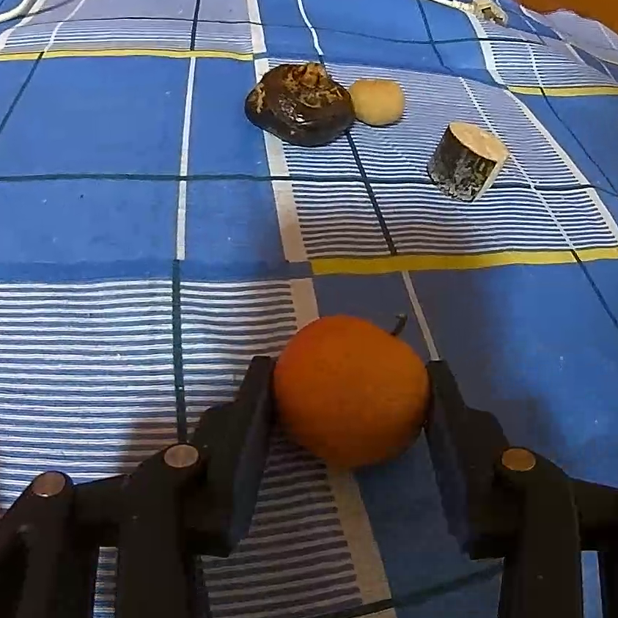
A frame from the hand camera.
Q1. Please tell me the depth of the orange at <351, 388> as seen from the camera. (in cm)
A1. Roughly 9.5 cm.

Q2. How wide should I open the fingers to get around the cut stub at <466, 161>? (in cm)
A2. Roughly 3.0 cm.

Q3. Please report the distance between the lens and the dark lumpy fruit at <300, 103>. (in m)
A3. Roughly 0.188 m.

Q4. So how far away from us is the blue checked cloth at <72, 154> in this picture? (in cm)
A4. Roughly 16.2 cm.

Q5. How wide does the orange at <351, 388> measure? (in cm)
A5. Roughly 3.6 cm.

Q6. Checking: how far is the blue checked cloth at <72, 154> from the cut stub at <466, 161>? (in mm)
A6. Roughly 170 mm.

